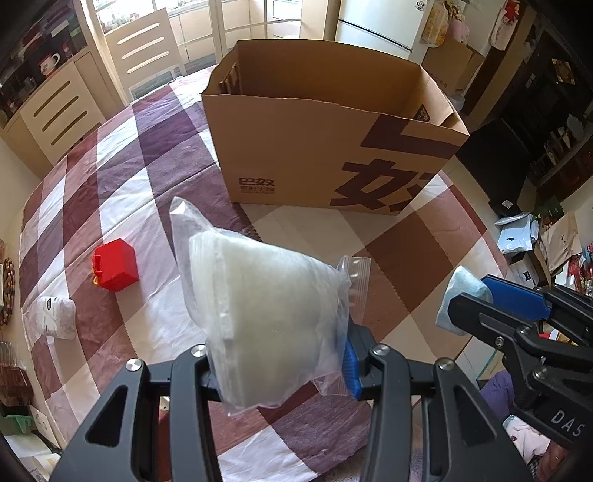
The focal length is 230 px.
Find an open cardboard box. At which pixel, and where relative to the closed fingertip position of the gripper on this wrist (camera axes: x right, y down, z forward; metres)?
(307,148), offset (0.014, -0.119, 0.047)

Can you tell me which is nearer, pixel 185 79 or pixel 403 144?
pixel 403 144

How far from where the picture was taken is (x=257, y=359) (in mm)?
63

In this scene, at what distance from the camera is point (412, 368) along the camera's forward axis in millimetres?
68

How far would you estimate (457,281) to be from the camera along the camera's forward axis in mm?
99

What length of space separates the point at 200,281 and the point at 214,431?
0.24 meters

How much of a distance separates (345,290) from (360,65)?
267mm

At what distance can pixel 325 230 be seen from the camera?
27.7 centimetres

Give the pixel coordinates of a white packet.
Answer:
[55, 316]

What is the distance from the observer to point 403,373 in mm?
62

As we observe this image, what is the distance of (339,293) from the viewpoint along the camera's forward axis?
0.339ft

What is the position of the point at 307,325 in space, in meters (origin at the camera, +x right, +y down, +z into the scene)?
(0.006, 0.028, 0.081)

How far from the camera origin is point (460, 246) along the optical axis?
27.9 cm

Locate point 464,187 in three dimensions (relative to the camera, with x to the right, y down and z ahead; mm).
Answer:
(1247, -440, 1251)

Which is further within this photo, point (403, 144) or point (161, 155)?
point (161, 155)

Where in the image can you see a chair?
(145,48)

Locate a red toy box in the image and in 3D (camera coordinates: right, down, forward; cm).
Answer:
[115, 264], at (-20.6, 1.9, 21.1)

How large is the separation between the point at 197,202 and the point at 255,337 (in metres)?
0.26

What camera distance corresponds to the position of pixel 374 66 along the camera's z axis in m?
0.20

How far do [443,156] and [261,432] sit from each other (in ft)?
1.12

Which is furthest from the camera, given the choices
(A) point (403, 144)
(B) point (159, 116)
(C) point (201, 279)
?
(B) point (159, 116)
